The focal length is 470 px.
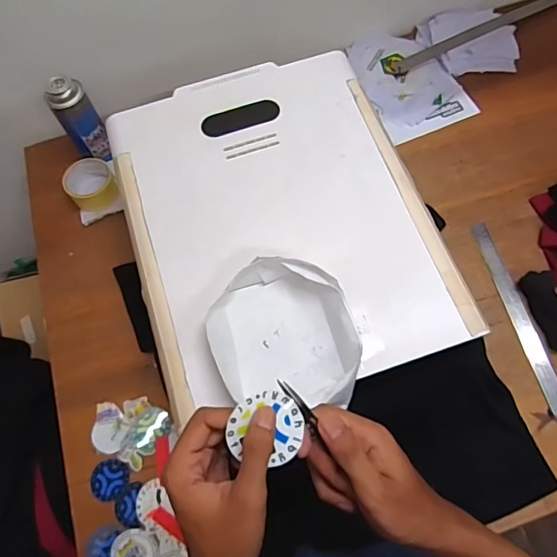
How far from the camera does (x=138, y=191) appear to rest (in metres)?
0.67

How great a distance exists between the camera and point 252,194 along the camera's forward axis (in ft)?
2.18

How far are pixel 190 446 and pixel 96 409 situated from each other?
43.6 cm

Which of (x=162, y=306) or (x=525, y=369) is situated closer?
(x=162, y=306)

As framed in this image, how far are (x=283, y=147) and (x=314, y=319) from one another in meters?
0.27

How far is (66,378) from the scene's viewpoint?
0.73 meters

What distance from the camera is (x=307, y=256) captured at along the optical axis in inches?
24.63

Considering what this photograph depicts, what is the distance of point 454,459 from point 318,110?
1.769 ft

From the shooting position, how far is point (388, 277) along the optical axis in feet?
1.98

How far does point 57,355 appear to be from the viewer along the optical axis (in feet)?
2.45

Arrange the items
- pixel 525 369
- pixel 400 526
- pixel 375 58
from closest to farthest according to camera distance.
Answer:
pixel 400 526 < pixel 525 369 < pixel 375 58

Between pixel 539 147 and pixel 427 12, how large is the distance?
0.46m

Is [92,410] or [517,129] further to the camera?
[517,129]

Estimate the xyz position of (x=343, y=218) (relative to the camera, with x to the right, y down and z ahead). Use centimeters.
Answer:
(8.9, -8.2, 63.4)

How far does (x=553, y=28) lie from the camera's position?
0.95 metres

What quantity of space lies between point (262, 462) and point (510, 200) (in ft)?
2.29

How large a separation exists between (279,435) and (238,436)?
3.2cm

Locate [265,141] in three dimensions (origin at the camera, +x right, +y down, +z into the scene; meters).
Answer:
(-0.020, -0.206, 0.691)

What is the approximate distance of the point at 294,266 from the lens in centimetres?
56.7

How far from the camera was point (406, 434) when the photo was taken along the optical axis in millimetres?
682

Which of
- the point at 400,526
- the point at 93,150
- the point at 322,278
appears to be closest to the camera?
the point at 400,526

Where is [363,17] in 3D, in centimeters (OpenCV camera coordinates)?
(20.2, -62.1, 108.8)

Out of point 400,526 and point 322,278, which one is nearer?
point 400,526
